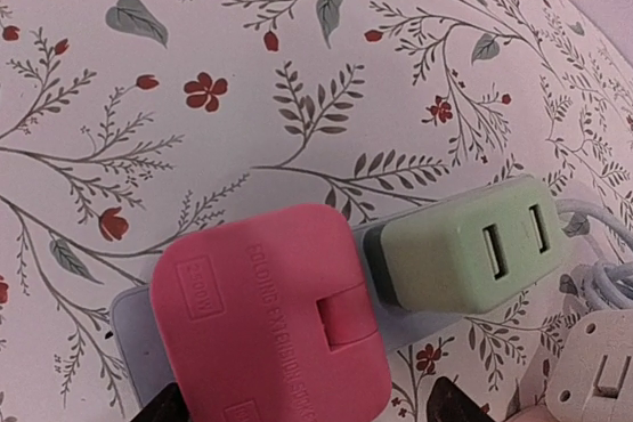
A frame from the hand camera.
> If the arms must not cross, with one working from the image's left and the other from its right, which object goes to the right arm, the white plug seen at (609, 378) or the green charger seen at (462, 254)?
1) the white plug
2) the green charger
1
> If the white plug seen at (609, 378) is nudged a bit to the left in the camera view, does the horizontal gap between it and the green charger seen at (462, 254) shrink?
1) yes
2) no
1
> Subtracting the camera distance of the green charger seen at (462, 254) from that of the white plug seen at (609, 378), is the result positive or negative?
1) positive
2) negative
1
